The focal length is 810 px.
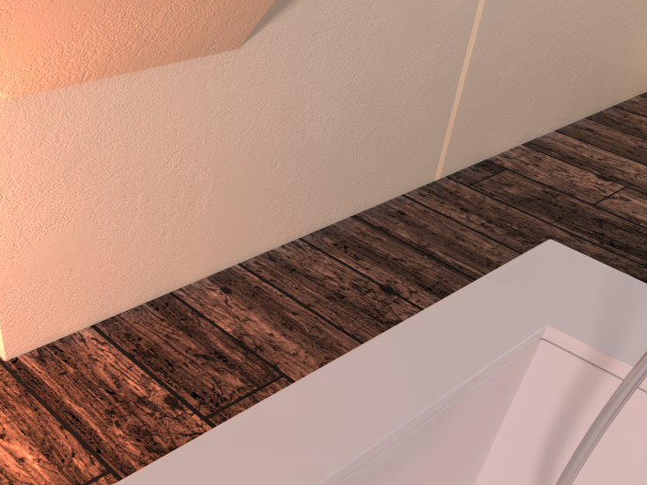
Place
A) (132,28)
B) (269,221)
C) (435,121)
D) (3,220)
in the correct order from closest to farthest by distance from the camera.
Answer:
1. (132,28)
2. (3,220)
3. (269,221)
4. (435,121)

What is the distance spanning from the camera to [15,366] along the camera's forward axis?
1.59 meters

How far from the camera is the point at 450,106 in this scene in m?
2.36

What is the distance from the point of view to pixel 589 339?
73 centimetres

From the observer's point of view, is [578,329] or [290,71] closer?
[578,329]

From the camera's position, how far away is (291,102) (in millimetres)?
1847

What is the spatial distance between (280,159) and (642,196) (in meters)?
1.26

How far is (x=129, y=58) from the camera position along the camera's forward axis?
143cm

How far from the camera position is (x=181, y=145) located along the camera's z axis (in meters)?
1.66

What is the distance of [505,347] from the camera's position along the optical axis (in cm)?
71

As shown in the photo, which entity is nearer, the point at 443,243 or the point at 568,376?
the point at 568,376

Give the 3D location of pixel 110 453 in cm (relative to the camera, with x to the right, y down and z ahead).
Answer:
(-39, 38, 143)

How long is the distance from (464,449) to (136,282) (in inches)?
45.4

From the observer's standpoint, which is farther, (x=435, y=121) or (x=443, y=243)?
(x=435, y=121)

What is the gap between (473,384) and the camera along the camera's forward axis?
2.22 feet

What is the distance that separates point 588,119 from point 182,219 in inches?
74.1

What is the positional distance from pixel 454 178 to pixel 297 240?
66 cm

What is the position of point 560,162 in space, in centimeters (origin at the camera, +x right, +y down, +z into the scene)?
(77, -26, 272)

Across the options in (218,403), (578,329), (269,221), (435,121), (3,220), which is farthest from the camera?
(435,121)

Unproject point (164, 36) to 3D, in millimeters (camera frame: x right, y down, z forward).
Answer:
(-278, -359, 1423)

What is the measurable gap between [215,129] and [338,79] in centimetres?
37

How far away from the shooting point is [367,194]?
227 centimetres

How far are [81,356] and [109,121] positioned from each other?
0.49m
